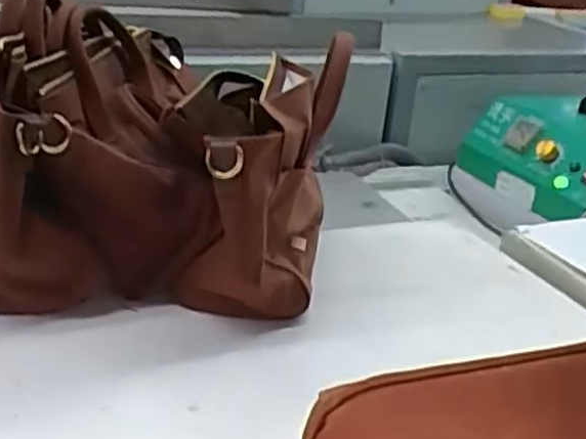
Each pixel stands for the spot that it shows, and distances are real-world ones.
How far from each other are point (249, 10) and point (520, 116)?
0.643m

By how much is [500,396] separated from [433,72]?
1.370 meters

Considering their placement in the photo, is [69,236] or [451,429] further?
[69,236]

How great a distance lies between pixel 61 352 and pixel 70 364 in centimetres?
2.1

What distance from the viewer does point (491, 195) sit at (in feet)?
4.225

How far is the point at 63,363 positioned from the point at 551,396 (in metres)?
0.428

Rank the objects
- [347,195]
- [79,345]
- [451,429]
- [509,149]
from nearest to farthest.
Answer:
[451,429], [79,345], [347,195], [509,149]

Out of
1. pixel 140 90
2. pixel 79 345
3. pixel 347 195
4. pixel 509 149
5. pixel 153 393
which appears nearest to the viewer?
pixel 153 393

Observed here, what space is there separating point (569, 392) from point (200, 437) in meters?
0.341

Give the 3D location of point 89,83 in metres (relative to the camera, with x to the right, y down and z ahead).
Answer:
(-0.179, -0.120, 0.679)

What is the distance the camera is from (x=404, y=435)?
0.750 ft

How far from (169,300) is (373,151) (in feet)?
2.664

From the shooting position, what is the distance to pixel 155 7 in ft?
5.797

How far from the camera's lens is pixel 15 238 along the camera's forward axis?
23.17 inches

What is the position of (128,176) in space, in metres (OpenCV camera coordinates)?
(-0.131, -0.034, 0.615)

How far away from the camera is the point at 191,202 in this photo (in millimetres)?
614

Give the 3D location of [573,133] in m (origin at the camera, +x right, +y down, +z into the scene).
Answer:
(0.457, -0.140, 1.264)

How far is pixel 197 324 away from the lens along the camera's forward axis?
638 mm

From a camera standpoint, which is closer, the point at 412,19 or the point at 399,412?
the point at 399,412

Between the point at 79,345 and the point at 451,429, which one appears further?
the point at 79,345

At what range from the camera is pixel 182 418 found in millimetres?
530

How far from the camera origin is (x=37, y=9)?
2.100 feet

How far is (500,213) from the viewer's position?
4.288ft
